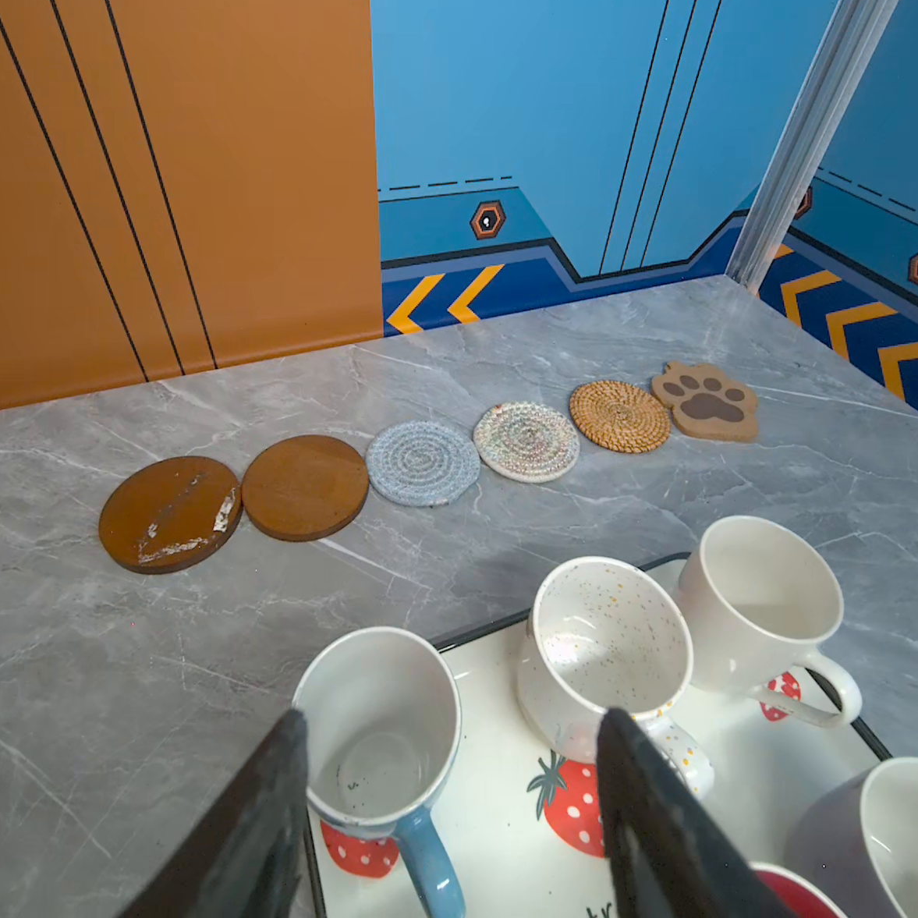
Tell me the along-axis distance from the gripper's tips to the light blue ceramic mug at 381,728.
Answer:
16.1 centimeters
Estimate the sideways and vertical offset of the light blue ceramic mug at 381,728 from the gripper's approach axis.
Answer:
left by 4.4 centimeters and down by 21.4 centimeters
